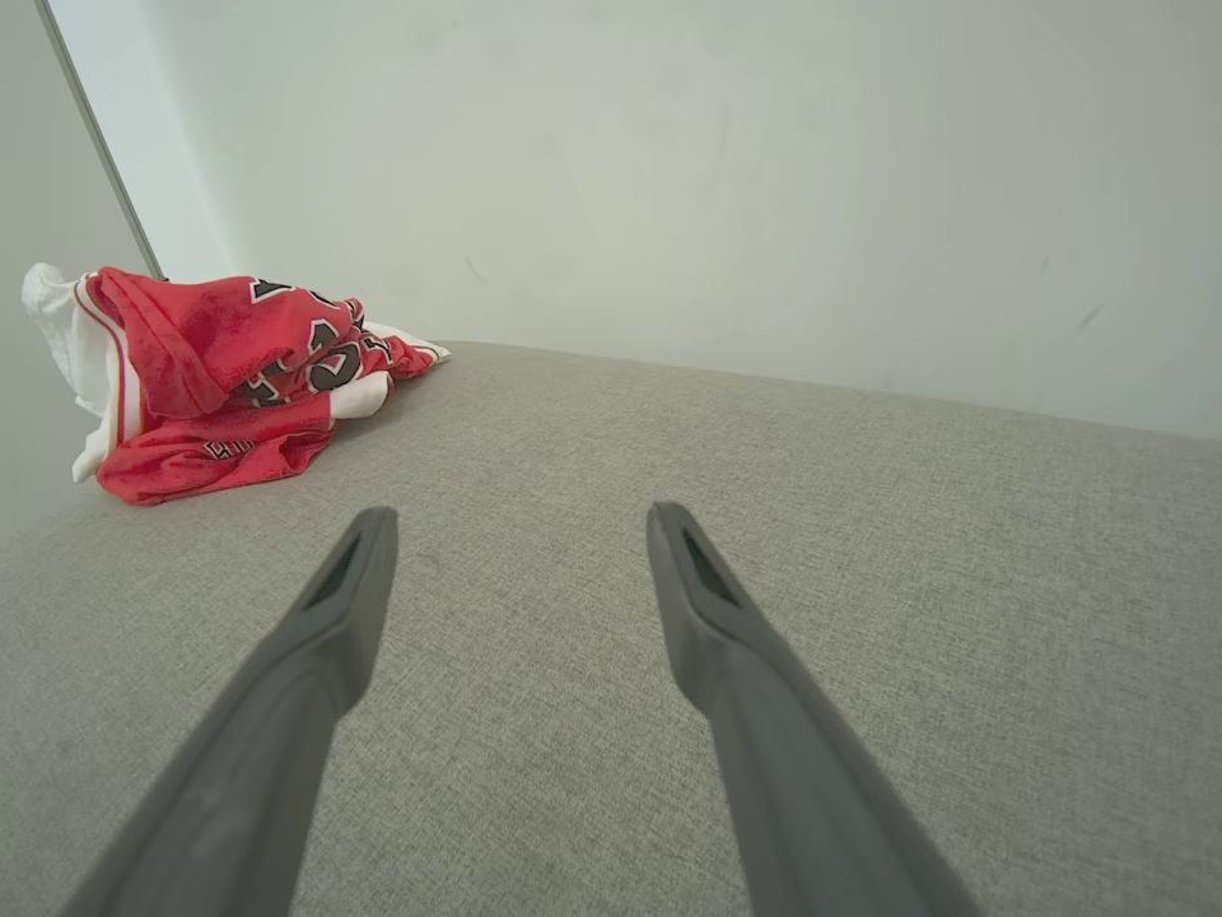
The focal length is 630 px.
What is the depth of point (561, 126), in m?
0.590
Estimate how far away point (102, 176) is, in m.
0.910
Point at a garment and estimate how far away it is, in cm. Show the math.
Position in the image: (218, 367)
Opposite edges: (224, 488), (238, 277)
Apparent span = sqrt((238 - 224)^2 + (488 - 277)^2) = 211 px
Real span: about 12.3 cm
Distance = focal length * real span / apparent span = 630 * 12.3 / 211 = 36.7 cm
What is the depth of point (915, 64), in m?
0.412
